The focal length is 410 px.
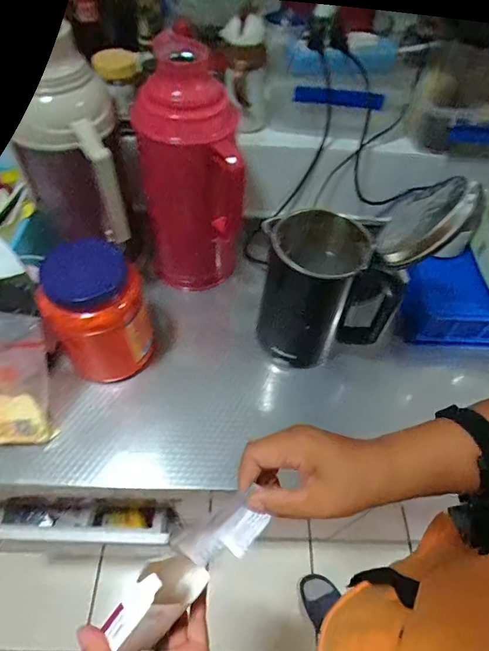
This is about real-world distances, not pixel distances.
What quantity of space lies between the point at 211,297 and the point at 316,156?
328 mm

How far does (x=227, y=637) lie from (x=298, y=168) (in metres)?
1.121

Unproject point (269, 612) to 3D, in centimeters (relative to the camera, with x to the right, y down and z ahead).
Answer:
(6.5, 74.9, 106.1)

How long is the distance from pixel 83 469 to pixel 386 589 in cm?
50.7

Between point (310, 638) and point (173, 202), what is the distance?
110.1 cm

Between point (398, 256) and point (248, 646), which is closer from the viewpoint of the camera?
point (398, 256)

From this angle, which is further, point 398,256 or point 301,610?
point 301,610

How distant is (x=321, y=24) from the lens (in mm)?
802

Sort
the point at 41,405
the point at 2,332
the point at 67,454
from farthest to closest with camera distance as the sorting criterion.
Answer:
the point at 67,454, the point at 41,405, the point at 2,332

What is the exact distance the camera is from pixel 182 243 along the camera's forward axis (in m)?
0.690

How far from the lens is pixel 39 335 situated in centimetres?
52.5

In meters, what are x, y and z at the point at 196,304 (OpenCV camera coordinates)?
(-0.088, -0.038, 0.751)

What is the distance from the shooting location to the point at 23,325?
0.517 m

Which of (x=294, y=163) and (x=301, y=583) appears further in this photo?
(x=301, y=583)

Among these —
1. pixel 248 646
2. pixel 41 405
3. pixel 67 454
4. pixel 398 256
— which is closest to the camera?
pixel 398 256

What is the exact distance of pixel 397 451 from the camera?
13.30 inches

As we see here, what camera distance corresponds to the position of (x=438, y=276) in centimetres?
66.5

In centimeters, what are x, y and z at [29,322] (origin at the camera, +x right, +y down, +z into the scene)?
(-27.2, -0.4, 51.4)

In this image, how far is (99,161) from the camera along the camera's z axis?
0.531m

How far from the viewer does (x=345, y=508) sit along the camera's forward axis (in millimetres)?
314

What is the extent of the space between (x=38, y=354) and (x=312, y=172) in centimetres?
59.3

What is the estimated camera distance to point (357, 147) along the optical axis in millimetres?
709

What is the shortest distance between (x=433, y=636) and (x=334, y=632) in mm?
157
